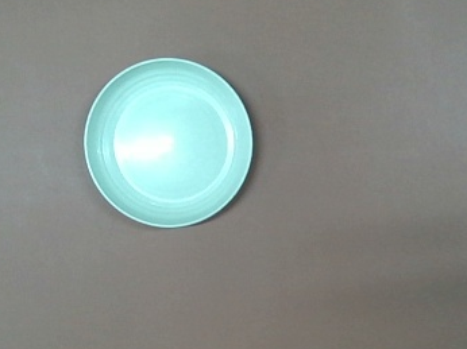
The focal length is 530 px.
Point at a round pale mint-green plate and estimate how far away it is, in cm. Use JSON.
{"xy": [168, 125], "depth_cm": 63.8}
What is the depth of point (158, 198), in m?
0.64
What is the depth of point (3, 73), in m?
0.64
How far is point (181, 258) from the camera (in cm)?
65.5
